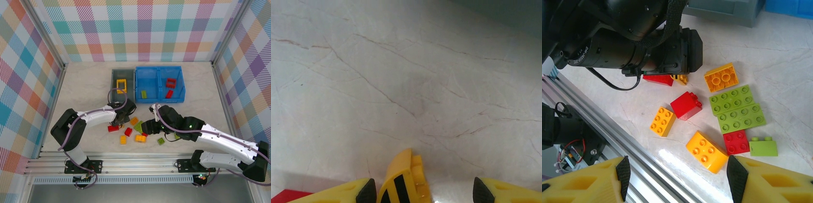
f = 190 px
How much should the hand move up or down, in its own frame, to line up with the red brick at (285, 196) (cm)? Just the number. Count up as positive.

-1.3

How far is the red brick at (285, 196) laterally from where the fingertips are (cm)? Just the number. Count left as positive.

+7.7

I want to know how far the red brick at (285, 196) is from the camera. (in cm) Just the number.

10.4

